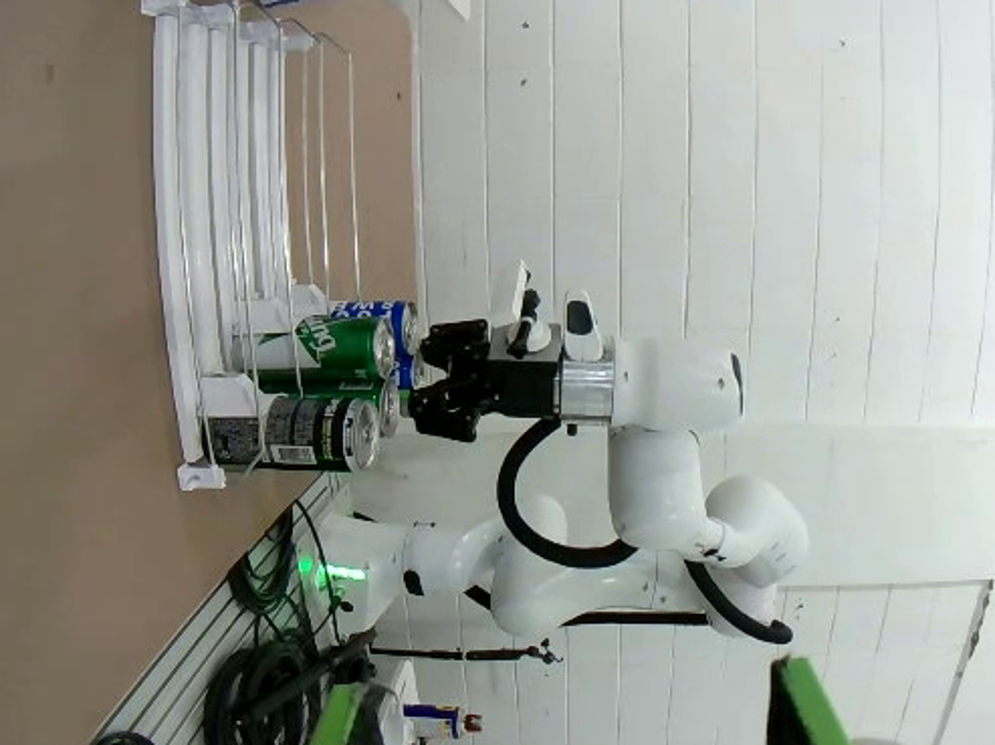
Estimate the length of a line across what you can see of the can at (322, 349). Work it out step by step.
Physical size ≈ 4.9 cm
Edge pixels: (322, 317), (322, 378)
Size in the image = 378 - 317 = 61 px
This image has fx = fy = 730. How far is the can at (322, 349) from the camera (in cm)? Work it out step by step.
Distance from the camera = focal length · physical size / size in the image = 730 · 4.9 / 61 = 58.6 cm
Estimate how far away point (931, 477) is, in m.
2.281
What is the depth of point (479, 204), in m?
2.035
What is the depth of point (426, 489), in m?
2.295
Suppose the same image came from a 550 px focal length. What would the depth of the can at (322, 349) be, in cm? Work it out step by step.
Distance from the camera = focal length · physical size / size in the image = 550 · 4.9 / 61 = 44.2 cm
